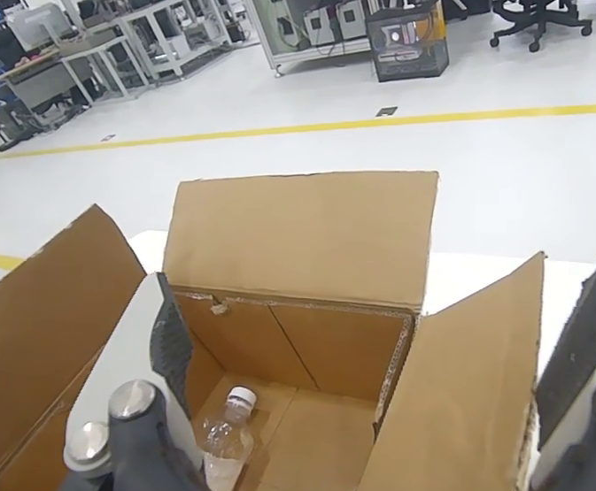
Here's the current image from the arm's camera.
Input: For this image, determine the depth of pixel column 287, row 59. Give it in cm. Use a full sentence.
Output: In this image, the depth of pixel column 287, row 59 is roughly 368.0 cm.
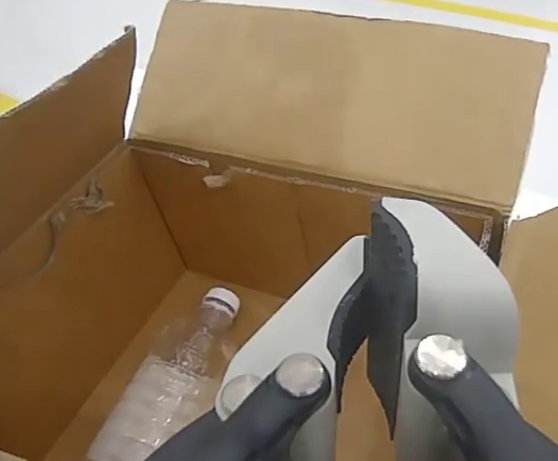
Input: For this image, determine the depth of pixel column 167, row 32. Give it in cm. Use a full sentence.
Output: In this image, the depth of pixel column 167, row 32 is roughly 43.0 cm.
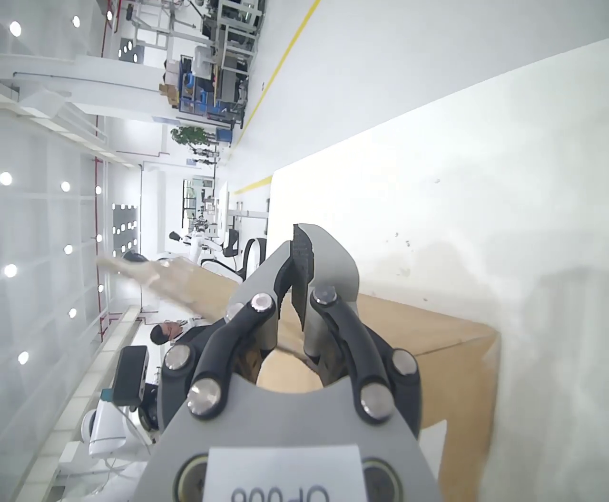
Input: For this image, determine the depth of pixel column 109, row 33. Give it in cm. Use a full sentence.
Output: In this image, the depth of pixel column 109, row 33 is roughly 460.7 cm.
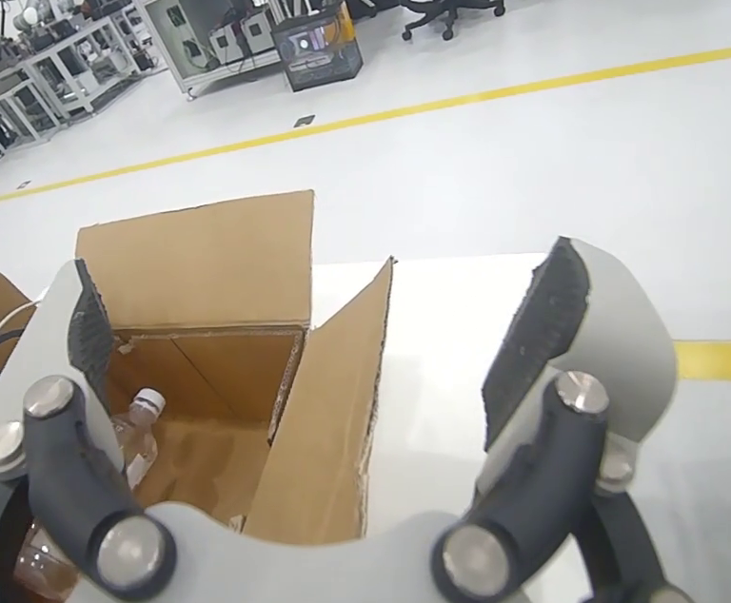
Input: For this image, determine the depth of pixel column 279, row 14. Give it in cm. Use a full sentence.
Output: In this image, the depth of pixel column 279, row 14 is roughly 288.1 cm.
